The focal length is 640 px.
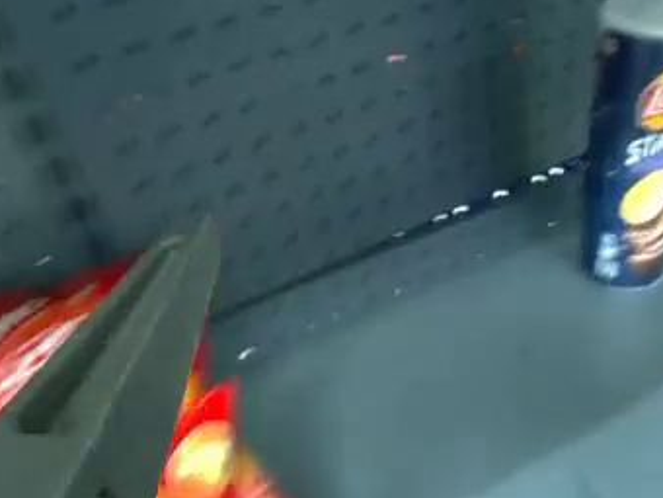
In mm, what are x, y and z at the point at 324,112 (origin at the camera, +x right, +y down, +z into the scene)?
(-3, -81, 393)

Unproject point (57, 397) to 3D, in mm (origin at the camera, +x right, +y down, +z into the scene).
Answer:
(-35, 20, 90)

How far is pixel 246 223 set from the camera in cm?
41.0

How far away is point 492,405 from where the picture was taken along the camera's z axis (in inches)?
16.05

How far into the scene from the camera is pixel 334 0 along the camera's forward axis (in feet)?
1.187

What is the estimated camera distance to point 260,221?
41.3 centimetres

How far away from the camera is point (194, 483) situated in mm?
287

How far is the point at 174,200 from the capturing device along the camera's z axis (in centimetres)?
38.4

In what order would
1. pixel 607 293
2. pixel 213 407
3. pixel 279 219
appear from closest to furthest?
1. pixel 213 407
2. pixel 279 219
3. pixel 607 293

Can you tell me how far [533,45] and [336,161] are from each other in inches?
6.23

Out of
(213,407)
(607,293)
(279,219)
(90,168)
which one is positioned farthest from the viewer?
(607,293)

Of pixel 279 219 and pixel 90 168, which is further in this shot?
pixel 279 219

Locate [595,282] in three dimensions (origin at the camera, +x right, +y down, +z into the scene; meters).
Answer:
(0.204, 0.026, 0.478)

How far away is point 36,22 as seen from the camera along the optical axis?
1.047ft

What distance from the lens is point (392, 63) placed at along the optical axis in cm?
39.6

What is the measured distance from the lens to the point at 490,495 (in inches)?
14.10

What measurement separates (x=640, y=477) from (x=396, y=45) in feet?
0.955

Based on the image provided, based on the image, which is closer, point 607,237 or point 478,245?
point 607,237

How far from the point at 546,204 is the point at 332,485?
0.910 feet

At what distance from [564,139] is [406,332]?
195mm

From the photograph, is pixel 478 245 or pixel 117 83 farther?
pixel 478 245

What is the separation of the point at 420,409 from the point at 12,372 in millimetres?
232

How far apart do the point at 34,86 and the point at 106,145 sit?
0.137ft
